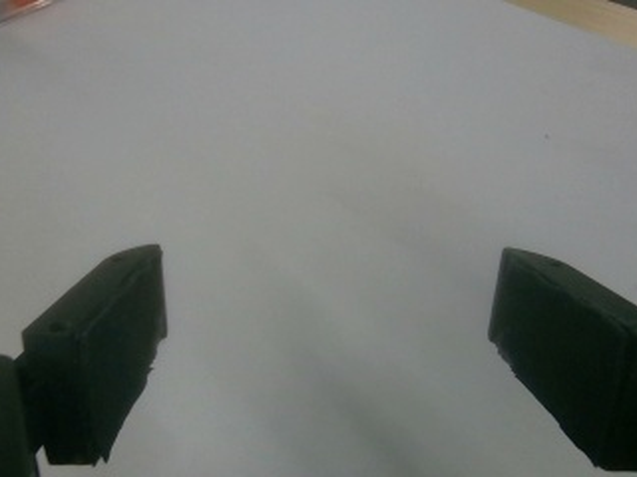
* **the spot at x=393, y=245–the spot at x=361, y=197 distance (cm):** 3.1
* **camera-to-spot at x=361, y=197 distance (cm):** 21.6
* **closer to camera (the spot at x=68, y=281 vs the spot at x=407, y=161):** spot at x=68, y=281
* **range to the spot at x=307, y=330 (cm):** 17.6
